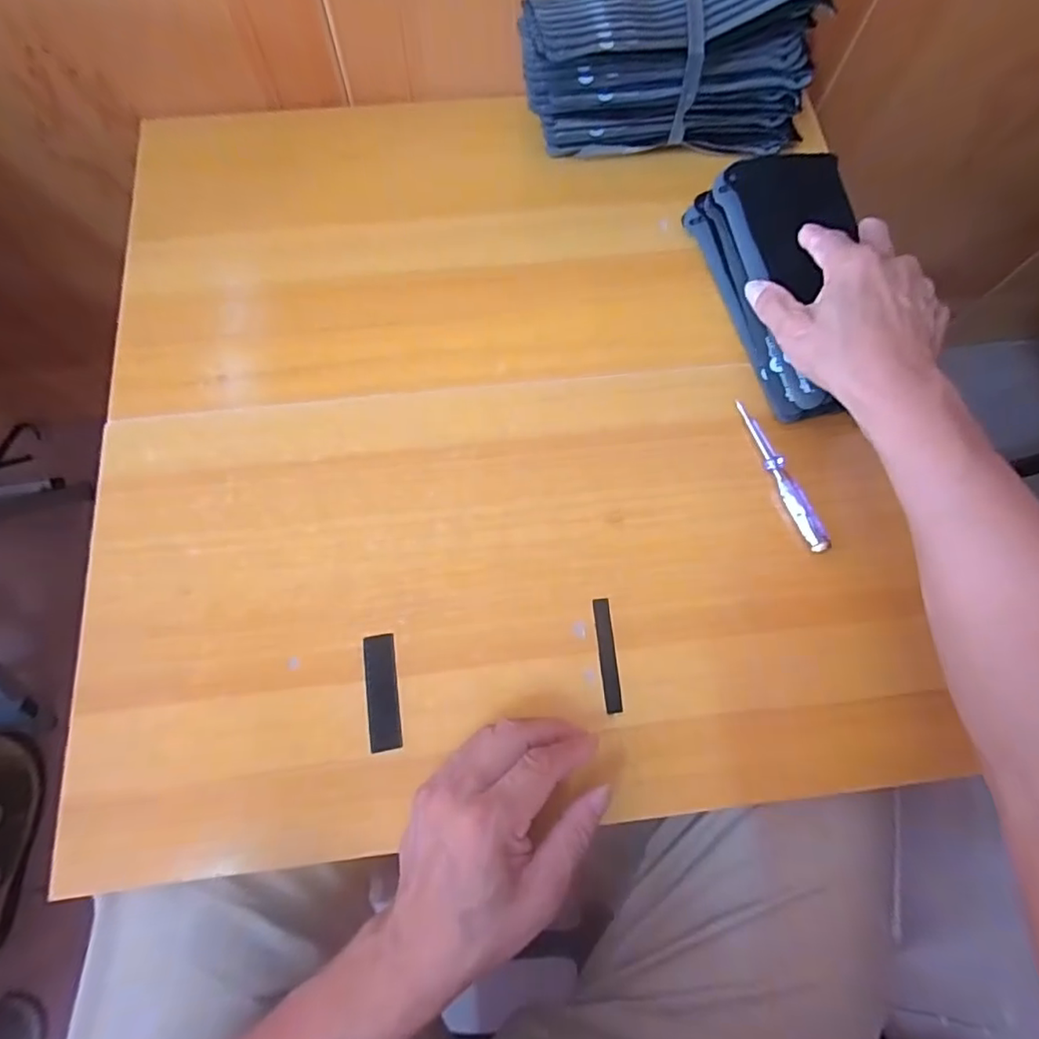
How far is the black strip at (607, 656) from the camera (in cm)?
36.6
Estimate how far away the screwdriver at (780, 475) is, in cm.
40.0
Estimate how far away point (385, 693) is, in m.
0.353
